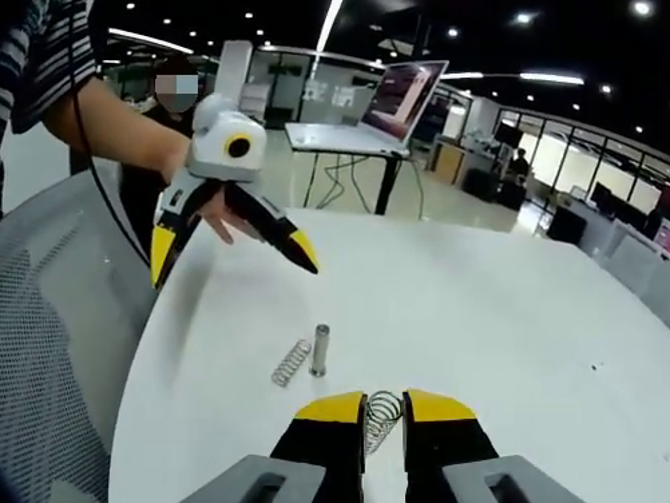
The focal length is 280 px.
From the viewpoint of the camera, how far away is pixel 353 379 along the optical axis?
0.817 ft

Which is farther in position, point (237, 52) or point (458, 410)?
point (237, 52)

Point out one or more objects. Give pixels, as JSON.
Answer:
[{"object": "spring", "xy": [384, 422]}]

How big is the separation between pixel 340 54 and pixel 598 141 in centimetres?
533.6

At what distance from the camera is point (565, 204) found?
3616 mm

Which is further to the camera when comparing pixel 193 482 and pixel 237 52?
pixel 237 52

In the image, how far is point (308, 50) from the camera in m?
4.625

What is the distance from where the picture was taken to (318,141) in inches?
23.32

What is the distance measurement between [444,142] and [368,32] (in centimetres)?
273.6

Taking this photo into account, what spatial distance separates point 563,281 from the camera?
1.687 ft

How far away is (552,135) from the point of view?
4139 millimetres

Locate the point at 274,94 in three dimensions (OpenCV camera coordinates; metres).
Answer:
(-1.270, -3.080, 4.904)

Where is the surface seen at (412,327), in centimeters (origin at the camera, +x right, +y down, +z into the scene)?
(9.3, 9.2, 32.8)

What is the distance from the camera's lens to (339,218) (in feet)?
1.957

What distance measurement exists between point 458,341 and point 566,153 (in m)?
5.983

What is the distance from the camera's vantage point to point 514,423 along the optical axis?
20.3cm

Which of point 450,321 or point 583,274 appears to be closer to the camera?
point 450,321

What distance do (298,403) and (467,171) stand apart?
16.907 feet
